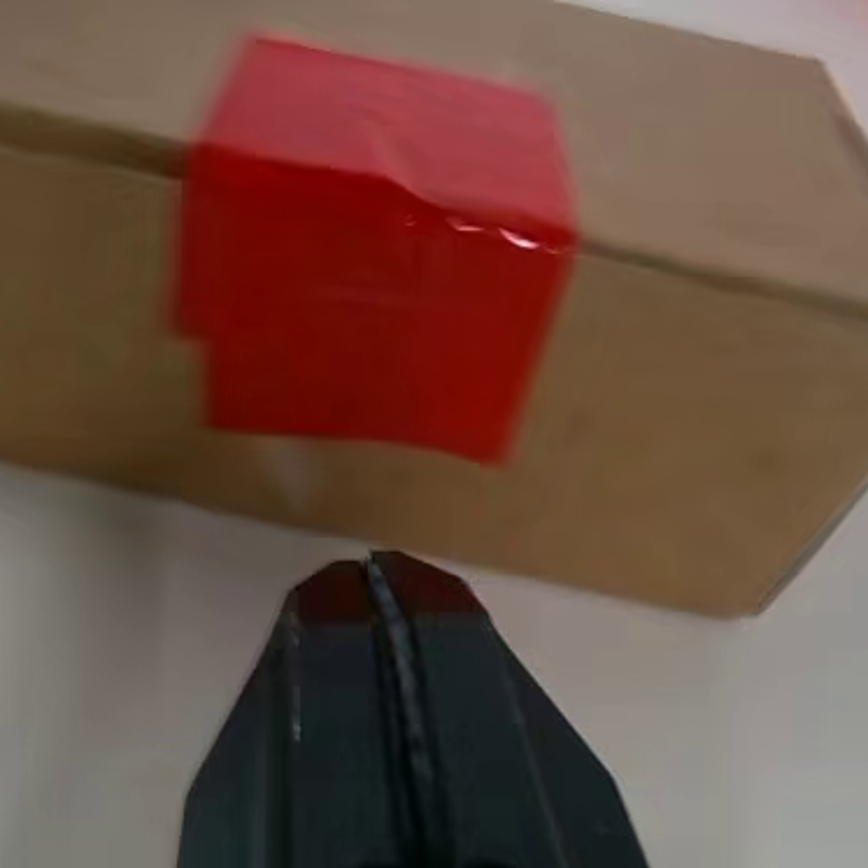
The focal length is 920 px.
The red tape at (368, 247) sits 10.8 centimetres from the camera.
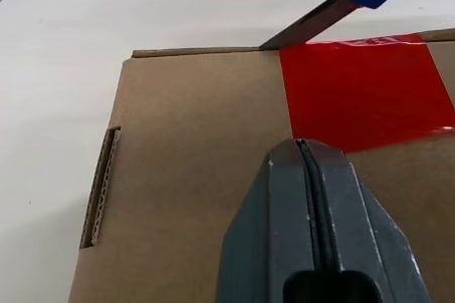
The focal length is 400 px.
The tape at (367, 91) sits 12.0 centimetres from the camera.
